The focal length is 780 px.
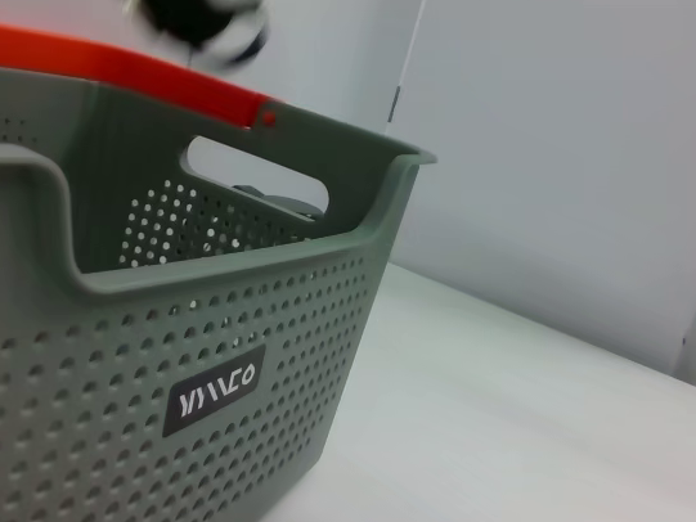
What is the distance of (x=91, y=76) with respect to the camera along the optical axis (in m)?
0.510

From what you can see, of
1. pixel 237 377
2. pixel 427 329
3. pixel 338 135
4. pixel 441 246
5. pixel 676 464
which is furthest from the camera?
pixel 441 246

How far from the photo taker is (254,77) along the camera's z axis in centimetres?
68.2

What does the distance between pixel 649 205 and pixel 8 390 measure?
760 millimetres

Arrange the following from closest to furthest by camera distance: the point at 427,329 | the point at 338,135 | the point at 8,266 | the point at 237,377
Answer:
1. the point at 8,266
2. the point at 237,377
3. the point at 338,135
4. the point at 427,329

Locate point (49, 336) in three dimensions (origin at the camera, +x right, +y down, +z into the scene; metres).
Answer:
(-0.081, 0.021, 0.212)

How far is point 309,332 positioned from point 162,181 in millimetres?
213

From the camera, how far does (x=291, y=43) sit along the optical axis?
712 mm

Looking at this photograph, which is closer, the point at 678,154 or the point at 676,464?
the point at 676,464

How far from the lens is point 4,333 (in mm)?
200

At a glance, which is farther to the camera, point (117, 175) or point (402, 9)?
point (402, 9)

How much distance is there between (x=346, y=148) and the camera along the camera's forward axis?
45.8 centimetres

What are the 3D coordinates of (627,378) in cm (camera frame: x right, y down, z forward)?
(27.2, 11.5, 77.7)

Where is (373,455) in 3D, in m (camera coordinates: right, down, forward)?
(0.016, 0.123, 0.495)

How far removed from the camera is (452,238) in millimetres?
938

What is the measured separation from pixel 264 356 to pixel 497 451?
28.3 centimetres

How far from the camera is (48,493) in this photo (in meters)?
0.236

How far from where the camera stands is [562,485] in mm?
527

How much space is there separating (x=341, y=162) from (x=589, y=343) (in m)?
0.504

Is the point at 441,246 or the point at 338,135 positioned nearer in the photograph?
the point at 338,135

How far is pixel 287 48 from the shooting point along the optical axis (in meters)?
0.709

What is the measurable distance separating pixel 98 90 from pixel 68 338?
0.334 metres

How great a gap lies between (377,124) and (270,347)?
2.064ft
